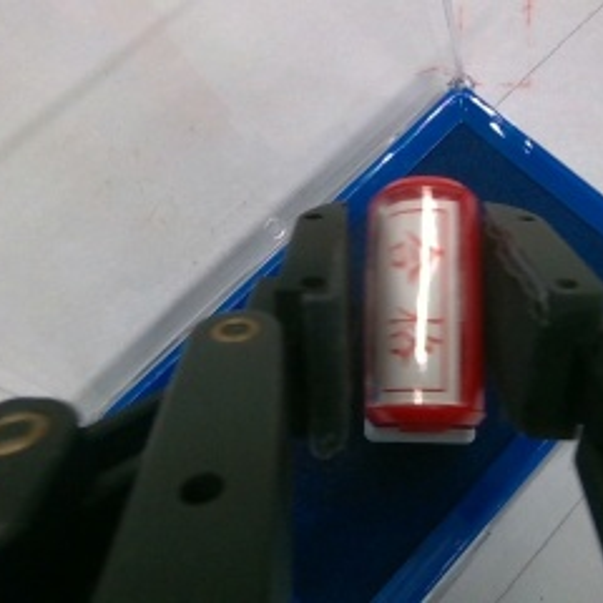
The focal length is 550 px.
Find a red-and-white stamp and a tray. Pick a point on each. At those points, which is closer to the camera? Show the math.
Red-and-white stamp: at (423, 307), depth ≈ 10.0 cm
Tray: at (599, 227), depth ≈ 14.2 cm
Comparison: 10.0 < 14.2
Closer: red-and-white stamp
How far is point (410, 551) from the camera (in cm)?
12.3
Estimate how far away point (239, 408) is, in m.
0.063
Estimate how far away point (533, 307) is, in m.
0.083
